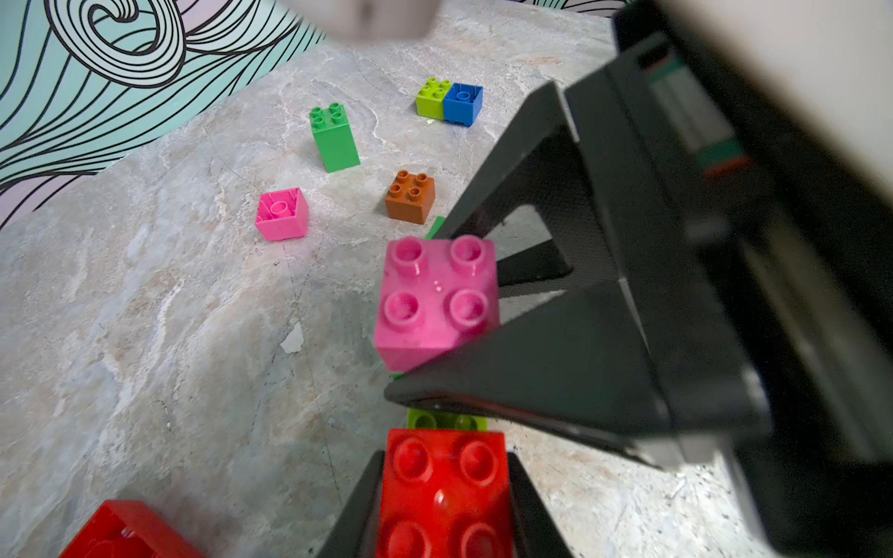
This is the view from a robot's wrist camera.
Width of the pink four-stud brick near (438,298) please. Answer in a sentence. From the image, the width of the pink four-stud brick near (438,298) is estimated at 3.0 centimetres.
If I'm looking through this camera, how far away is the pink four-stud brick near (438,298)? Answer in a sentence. The pink four-stud brick near (438,298) lies at roughly 8.1 centimetres from the camera.
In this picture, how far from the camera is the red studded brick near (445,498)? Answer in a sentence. Looking through the camera, the red studded brick near (445,498) is about 7.5 centimetres away.
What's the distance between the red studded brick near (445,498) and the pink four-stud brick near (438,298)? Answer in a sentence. Measured in 3D, the distance from the red studded brick near (445,498) to the pink four-stud brick near (438,298) is 4.5 centimetres.
